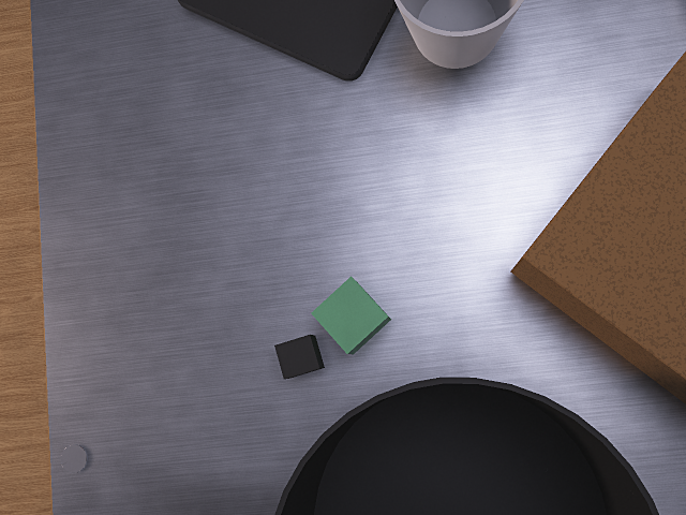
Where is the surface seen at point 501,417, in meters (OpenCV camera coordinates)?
(0.103, 0.105, 0.459)

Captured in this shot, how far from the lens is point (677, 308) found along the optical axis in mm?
391

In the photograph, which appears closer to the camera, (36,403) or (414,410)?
(414,410)

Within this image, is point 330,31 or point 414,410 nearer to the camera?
point 414,410

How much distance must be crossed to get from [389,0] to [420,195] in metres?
0.143

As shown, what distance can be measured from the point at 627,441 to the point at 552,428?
48mm

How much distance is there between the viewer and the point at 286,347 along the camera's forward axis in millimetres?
466

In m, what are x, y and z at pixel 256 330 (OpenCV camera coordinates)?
(-0.060, 0.051, 0.493)

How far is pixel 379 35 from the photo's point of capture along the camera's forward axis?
1.652ft

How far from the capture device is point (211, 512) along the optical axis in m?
0.479

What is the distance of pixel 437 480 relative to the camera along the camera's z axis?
1.506ft

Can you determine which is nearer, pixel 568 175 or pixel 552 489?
pixel 552 489

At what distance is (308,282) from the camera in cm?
49.3

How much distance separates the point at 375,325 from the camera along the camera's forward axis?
44.7 centimetres

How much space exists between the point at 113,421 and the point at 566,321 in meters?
0.320

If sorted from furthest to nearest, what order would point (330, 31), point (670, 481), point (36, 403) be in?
1. point (36, 403)
2. point (330, 31)
3. point (670, 481)

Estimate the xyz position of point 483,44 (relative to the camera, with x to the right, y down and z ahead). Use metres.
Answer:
(0.090, -0.136, 0.451)

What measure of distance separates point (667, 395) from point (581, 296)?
0.112 meters

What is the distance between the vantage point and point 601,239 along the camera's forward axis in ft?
1.316

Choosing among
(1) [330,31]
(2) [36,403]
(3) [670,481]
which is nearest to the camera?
(3) [670,481]

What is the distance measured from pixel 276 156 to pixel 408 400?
0.643 ft

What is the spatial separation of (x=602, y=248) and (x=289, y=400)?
22.7 cm

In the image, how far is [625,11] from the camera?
0.489 m
